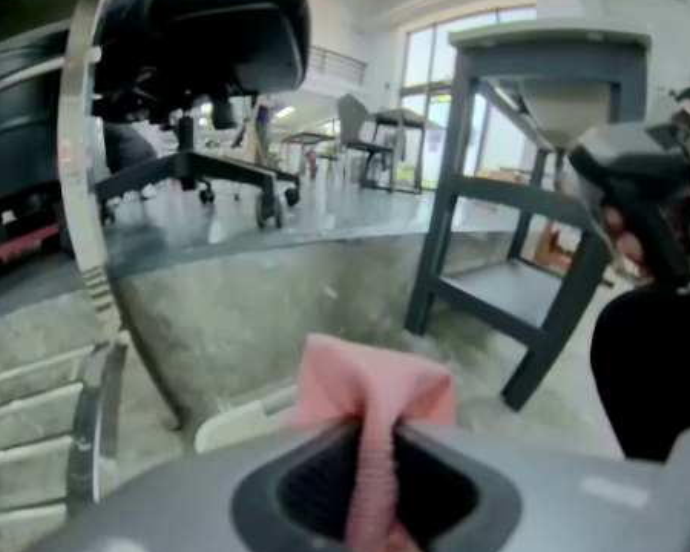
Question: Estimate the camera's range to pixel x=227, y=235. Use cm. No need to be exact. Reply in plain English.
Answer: Measured from the camera, pixel x=227, y=235 is 38 centimeters away.

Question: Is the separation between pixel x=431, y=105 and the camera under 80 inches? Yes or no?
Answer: No

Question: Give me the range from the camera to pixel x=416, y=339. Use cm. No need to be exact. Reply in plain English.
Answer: The estimated depth of pixel x=416, y=339 from the camera is 63 centimeters.

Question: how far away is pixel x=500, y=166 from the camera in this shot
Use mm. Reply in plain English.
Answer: Pixel x=500, y=166 sits 3534 millimeters from the camera.

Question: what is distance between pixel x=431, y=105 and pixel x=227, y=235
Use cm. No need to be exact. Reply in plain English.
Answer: The straight-line distance between pixel x=431, y=105 and pixel x=227, y=235 is 592 centimeters.

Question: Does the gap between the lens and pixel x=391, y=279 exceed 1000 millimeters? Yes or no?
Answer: No

